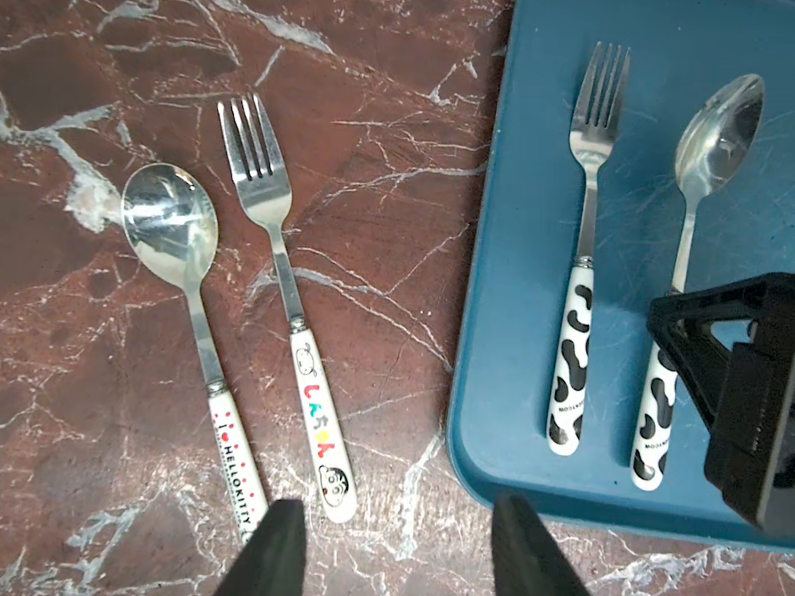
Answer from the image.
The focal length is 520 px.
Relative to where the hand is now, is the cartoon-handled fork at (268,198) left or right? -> Left.
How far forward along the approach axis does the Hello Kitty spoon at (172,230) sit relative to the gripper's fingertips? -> 12.6 cm.
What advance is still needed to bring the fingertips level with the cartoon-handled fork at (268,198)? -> 15.3 cm.
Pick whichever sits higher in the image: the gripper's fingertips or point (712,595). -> The gripper's fingertips.
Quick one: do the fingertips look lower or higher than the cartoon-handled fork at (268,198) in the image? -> Lower.
